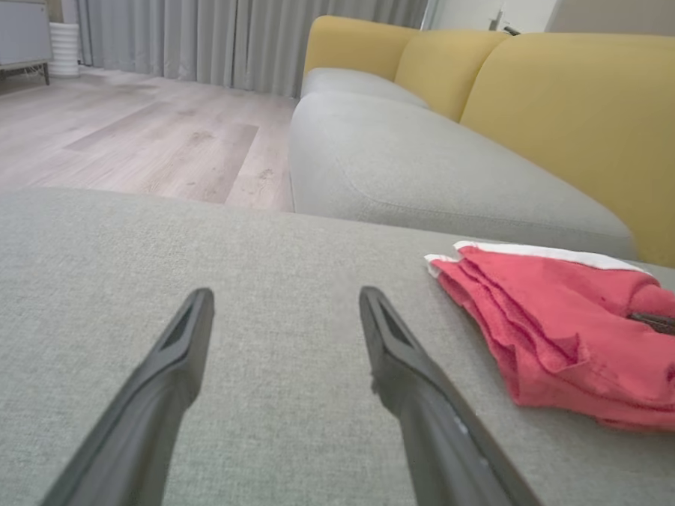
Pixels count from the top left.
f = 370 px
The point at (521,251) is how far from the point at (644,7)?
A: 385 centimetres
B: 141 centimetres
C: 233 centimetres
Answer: B: 141 centimetres
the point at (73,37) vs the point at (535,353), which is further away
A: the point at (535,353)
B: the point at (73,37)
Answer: B: the point at (73,37)
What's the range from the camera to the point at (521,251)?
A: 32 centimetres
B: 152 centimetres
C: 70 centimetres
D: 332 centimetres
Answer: A: 32 centimetres
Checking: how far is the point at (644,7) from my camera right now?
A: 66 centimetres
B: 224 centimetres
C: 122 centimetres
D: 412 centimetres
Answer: C: 122 centimetres
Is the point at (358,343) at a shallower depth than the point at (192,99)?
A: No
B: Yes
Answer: B: Yes
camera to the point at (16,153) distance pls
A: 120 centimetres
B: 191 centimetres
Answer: A: 120 centimetres
